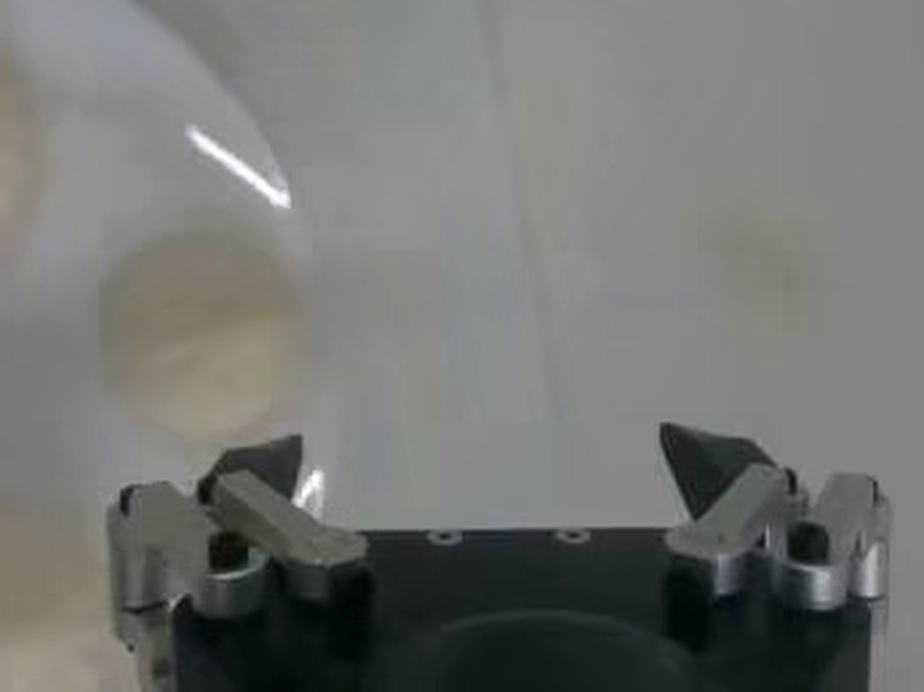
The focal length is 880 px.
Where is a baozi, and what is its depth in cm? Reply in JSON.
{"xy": [196, 332], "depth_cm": 36.6}
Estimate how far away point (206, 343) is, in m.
0.368
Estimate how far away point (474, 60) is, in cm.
55.0
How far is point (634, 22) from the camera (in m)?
0.515
